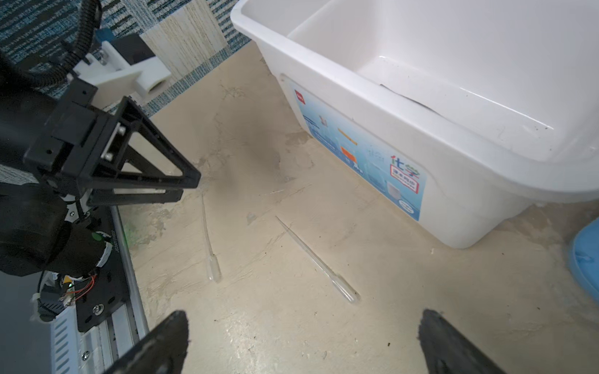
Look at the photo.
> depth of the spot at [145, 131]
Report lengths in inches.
7.7 inches.
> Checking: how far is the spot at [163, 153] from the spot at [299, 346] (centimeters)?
21.6 centimeters.
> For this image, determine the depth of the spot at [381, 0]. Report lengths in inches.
13.6 inches.
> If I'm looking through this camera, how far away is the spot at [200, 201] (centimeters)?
38.4 centimeters.
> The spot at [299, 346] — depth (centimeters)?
25.1 centimeters.
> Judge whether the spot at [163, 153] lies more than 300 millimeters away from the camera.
Nope.
